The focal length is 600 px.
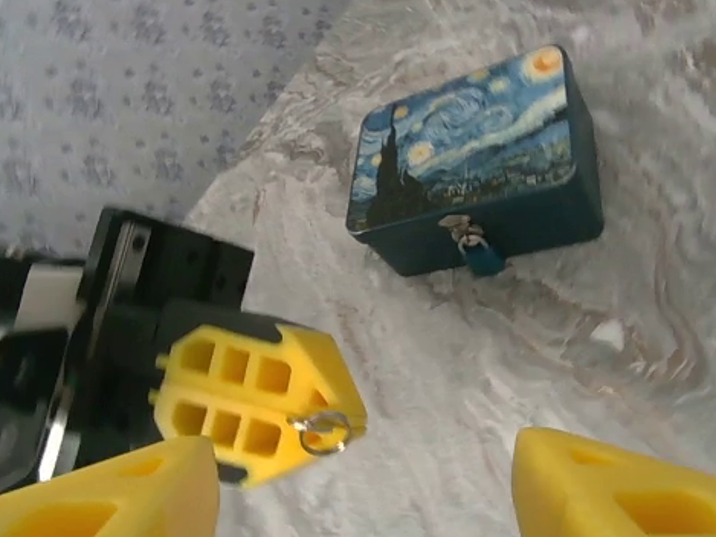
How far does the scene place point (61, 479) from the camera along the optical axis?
3.06 inches

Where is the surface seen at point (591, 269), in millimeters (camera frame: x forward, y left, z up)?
(408, -160, 0)

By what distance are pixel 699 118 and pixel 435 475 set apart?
31.0 centimetres

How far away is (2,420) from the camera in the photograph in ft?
0.47

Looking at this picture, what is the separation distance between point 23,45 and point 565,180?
0.58 meters

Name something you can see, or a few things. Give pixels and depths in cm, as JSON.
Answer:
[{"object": "thin silvery shackle", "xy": [474, 243], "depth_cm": 42.9}]

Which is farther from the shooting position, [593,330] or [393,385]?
[393,385]

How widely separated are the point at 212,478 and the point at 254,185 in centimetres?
61.4

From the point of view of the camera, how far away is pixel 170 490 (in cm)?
7.6

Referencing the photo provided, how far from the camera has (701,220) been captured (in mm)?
381

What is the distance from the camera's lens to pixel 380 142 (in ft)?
1.57

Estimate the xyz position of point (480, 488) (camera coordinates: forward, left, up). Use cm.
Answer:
(38.0, -7.6, -13.7)

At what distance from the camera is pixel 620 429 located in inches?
13.82

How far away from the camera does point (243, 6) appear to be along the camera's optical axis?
2.480ft

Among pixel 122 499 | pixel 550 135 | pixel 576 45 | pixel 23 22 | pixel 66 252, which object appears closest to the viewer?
pixel 122 499

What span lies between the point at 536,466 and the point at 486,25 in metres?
0.59

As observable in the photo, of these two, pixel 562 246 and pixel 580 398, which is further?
pixel 562 246

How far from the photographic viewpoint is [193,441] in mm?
89
